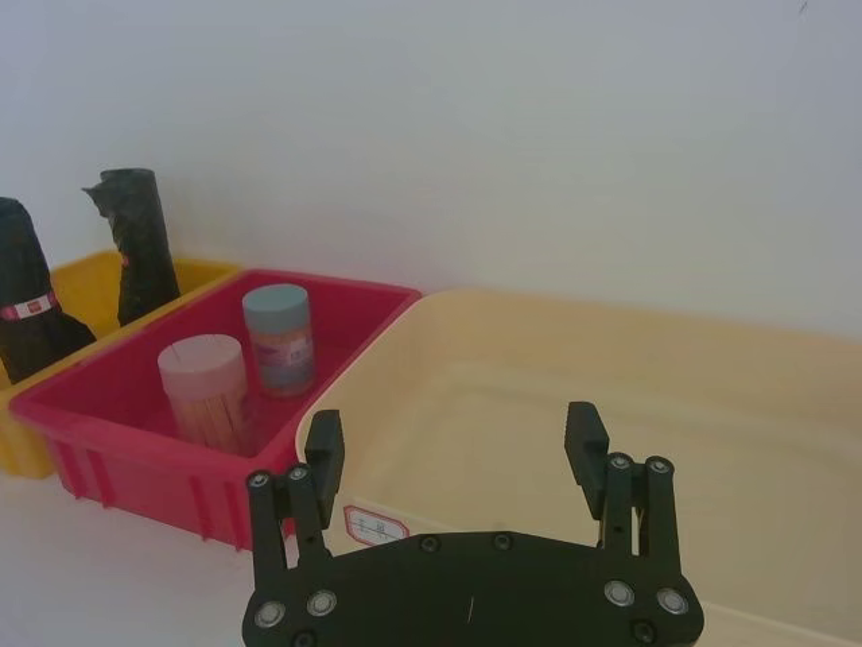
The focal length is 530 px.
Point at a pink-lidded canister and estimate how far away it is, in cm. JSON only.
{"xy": [202, 367], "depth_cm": 31.4}
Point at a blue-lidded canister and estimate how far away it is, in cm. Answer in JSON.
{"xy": [276, 313], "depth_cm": 38.7}
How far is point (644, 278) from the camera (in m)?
0.398
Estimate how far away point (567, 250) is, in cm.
40.9
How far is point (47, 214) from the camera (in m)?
0.574
